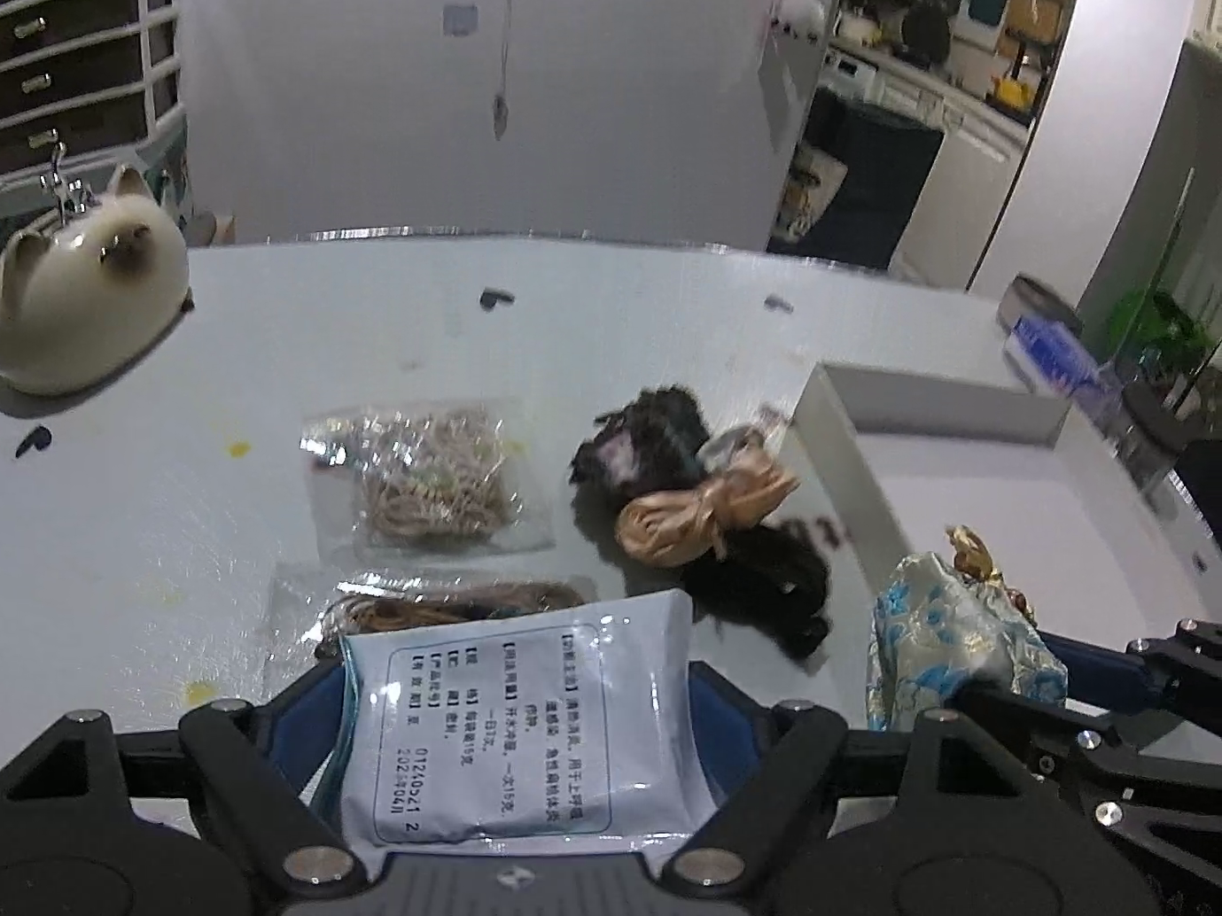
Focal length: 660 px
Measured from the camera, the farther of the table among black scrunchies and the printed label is the table among black scrunchies.
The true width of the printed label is 4.6 centimetres.
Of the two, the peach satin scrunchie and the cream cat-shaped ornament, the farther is the cream cat-shaped ornament.
